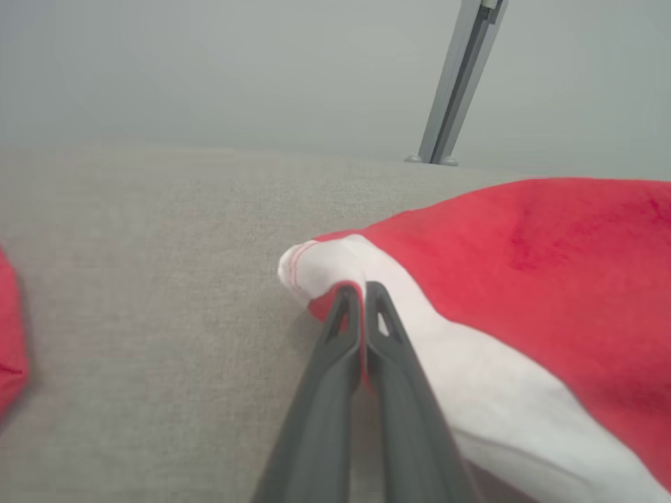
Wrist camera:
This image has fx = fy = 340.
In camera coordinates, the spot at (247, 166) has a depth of 309 millimetres.
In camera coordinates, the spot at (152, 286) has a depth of 193 millimetres.
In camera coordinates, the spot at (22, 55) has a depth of 516 millimetres.
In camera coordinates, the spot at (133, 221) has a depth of 234 millimetres.
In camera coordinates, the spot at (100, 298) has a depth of 184 millimetres.
